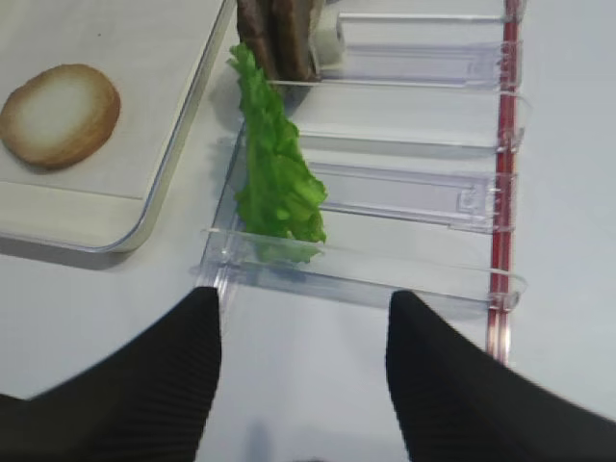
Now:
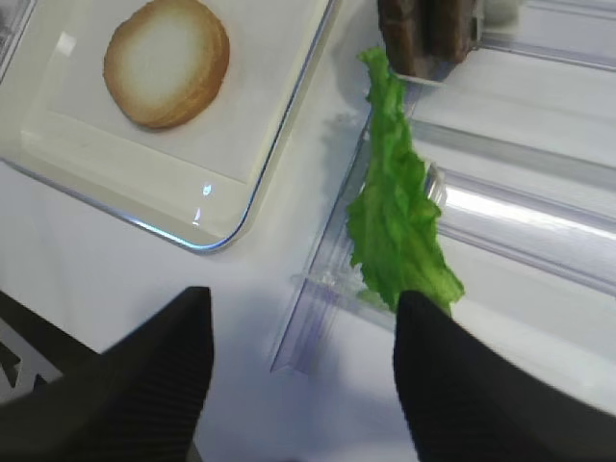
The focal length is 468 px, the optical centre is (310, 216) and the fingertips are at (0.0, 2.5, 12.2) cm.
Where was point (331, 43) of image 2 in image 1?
[208, 92]
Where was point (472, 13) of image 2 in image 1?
[307, 44]
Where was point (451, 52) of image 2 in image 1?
[296, 65]
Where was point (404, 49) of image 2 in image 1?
[262, 61]
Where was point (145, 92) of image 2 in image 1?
[40, 136]
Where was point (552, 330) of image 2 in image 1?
[408, 258]
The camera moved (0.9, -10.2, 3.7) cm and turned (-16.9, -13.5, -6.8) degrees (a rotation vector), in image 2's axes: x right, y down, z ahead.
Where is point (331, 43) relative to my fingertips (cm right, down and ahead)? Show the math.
Match in image 1: (208, 92)
Lens distortion: small
With the camera's turn undone = (208, 92) rotated by (16.9, 13.5, 6.8) degrees = (340, -75)
Disparity in y = -75 - 43 = -118 px
Pixels from centre = -75 - 216 = -291 px
Depth = (focal length * move down - pixels from centre * move ahead) / disparity = (468 * (-10.2) - (-291) * 3.7) / (-118) = (-4773.6 - (-1076.7)) / (-118) = -3696.9 / (-118) = 31.3 cm
Right of the camera = (x - centre x) * depth / focal length = (331 - 310) * 31.3 / 468 = 1.4 cm
Down from the camera = (y - centre y) * depth / focal length = (43 - 216) * 31.3 / 468 = -11.6 cm
Offset = (right, down, depth) - fingertips = (1.4, -11.6, 31.3) - (0.0, 2.5, 12.2) = (1.4, -14.1, 19.1) cm
If I closed now, would that point be between the fingertips? no
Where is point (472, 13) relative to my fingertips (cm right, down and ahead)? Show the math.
Match in image 1: (307, 44)
Lens distortion: small
With the camera's turn undone = (307, 44) rotated by (16.9, 13.5, 6.8) degrees = (464, -140)
Disparity in y = -140 - 13 = -153 px
Pixels from centre = -140 - 216 = -356 px
Depth = (focal length * move down - pixels from centre * move ahead) / disparity = (468 * (-10.2) - (-356) * 3.7) / (-153) = (-4773.6 - (-1317.2)) / (-153) = -3456.4 / (-153) = 22.6 cm
Right of the camera ~ 7.7 cm
Down from the camera ~ -9.6 cm
Offset = (right, down, depth) - fingertips = (7.7, -9.6, 22.6) - (0.0, 2.5, 12.2) = (7.7, -12.1, 10.4) cm
If I closed now, would that point be between the fingertips? no
